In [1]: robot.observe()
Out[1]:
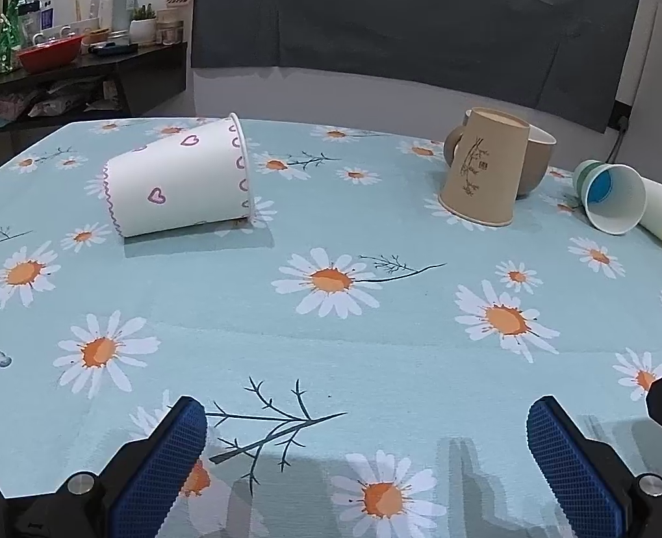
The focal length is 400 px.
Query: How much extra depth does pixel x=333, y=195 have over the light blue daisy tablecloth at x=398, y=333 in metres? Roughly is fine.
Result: ~0.12 metres
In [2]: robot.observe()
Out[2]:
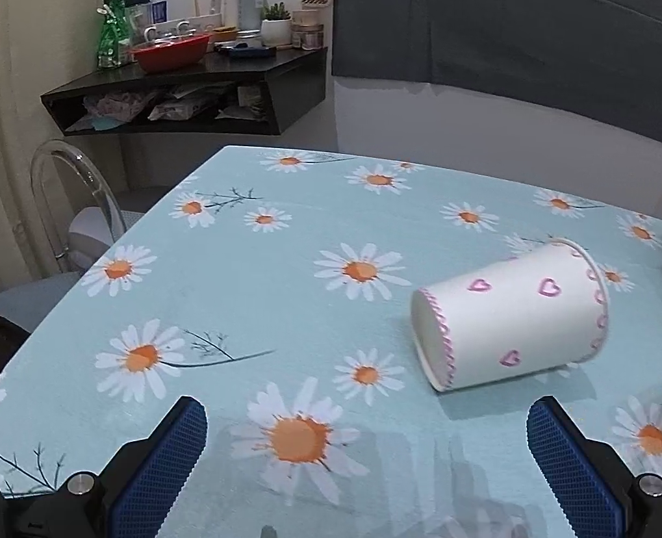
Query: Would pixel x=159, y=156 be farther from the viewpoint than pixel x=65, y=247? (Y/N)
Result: Y
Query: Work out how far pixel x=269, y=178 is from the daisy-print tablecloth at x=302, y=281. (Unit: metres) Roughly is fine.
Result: ~0.17 metres
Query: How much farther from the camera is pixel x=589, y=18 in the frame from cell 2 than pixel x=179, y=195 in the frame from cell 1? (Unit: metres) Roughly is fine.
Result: 0.39 metres
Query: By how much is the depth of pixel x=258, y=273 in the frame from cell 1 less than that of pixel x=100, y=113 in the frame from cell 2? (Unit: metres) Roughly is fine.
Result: 0.57 metres
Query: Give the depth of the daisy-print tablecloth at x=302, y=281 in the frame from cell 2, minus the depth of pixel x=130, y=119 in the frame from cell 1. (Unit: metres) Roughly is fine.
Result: -0.21 metres
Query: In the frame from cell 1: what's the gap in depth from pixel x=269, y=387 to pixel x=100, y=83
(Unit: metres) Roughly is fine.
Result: ~0.59 metres
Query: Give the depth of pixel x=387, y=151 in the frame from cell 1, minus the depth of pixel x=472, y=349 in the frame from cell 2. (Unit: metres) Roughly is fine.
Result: 0.26 metres
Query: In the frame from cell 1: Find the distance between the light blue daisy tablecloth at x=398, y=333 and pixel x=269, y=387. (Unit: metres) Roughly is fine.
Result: ~0.07 metres
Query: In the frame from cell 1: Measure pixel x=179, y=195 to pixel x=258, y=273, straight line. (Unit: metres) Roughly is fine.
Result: ~0.07 metres
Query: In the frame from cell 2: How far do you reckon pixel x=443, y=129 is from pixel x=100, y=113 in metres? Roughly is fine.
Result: ~0.84 metres
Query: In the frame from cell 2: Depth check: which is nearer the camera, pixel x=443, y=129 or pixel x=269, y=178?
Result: Pixel x=269, y=178
